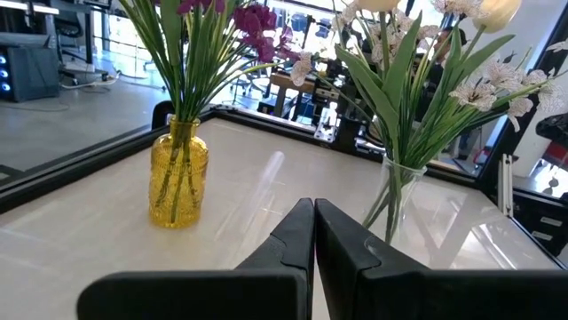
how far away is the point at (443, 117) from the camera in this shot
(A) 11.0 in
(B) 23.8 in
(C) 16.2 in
(A)
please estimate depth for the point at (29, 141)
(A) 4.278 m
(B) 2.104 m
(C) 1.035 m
(B)
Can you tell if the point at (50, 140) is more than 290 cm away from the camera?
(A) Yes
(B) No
(B)
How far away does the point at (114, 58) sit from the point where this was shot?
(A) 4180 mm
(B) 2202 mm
(A)
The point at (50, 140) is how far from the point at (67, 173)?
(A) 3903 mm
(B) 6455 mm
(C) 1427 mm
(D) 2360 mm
(D)
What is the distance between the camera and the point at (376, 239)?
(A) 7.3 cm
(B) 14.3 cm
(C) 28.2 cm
(A)
